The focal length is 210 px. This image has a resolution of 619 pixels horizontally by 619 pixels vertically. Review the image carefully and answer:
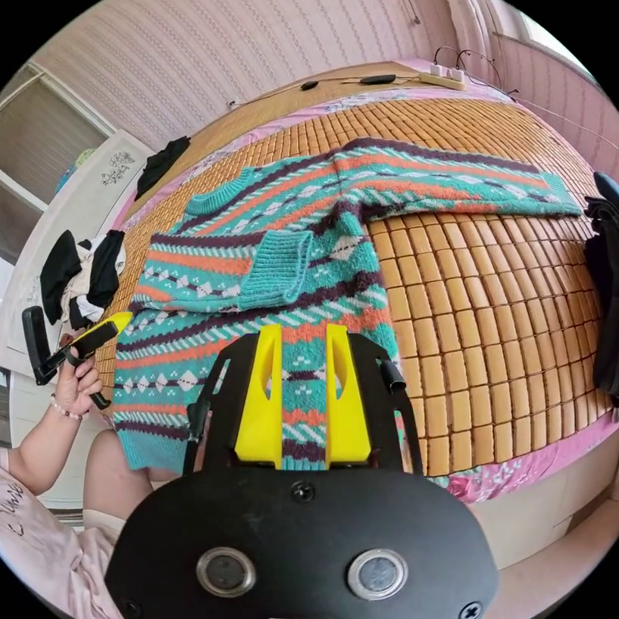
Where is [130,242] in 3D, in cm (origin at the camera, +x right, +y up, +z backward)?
(-73.7, 29.3, -67.2)

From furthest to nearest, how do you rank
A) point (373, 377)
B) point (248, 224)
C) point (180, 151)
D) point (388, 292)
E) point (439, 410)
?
point (180, 151)
point (248, 224)
point (388, 292)
point (439, 410)
point (373, 377)

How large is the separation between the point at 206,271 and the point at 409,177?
36.4cm

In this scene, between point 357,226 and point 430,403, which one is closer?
point 430,403

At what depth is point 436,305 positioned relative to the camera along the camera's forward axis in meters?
0.20

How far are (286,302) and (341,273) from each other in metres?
0.07

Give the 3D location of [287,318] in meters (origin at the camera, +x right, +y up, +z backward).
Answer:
(-0.027, -0.011, -0.254)

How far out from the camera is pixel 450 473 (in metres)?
0.13

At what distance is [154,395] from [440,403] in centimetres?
41.2

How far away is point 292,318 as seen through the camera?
0.25 metres

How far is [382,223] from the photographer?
26.1 cm

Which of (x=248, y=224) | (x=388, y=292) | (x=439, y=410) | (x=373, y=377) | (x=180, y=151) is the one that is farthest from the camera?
(x=180, y=151)

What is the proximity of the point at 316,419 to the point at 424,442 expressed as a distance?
0.11m

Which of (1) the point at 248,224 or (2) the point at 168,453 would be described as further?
(1) the point at 248,224

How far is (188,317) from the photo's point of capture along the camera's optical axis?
12.75 inches

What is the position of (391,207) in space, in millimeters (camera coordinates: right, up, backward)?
(112, 140, -263)

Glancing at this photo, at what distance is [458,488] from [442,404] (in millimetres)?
90

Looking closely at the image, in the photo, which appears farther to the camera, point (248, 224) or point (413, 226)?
point (248, 224)

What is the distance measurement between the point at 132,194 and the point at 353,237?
62.52 inches

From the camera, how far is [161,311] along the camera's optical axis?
1.181 ft

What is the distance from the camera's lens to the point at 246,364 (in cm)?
8.8

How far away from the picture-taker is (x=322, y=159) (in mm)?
371

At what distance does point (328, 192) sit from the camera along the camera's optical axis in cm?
32.0
